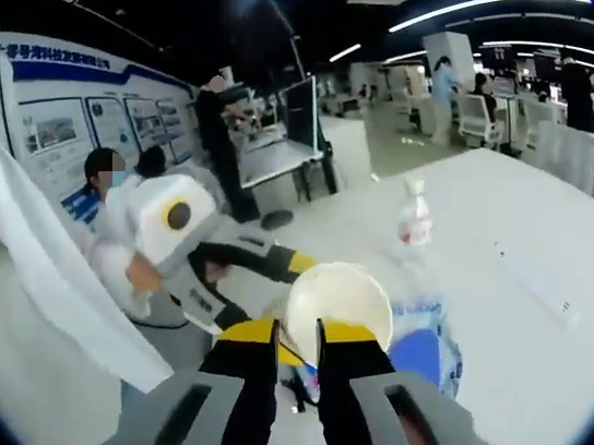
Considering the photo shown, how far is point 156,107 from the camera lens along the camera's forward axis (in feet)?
9.389

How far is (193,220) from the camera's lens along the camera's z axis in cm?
17.2

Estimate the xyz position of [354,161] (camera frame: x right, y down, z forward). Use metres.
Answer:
(0.568, -0.595, 2.182)

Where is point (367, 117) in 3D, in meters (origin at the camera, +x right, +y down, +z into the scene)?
(1.597, -2.358, 4.656)

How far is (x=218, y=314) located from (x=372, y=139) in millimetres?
4779

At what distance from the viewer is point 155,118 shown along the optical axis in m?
2.797

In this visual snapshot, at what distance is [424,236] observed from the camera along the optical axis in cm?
35.1

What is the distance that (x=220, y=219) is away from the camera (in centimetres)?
21.1

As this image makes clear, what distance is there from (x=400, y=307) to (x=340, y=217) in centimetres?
34.7

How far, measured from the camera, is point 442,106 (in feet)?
8.960

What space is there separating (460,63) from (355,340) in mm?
5808

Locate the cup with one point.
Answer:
(336, 303)

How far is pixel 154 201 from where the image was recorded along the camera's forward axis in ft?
0.466

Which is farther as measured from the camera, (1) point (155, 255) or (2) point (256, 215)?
(2) point (256, 215)

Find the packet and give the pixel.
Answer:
(423, 352)

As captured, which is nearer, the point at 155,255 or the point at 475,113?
the point at 155,255

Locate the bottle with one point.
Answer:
(414, 216)

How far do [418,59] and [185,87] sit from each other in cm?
561.0

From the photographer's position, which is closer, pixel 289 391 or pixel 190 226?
pixel 190 226

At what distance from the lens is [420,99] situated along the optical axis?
3.461 m
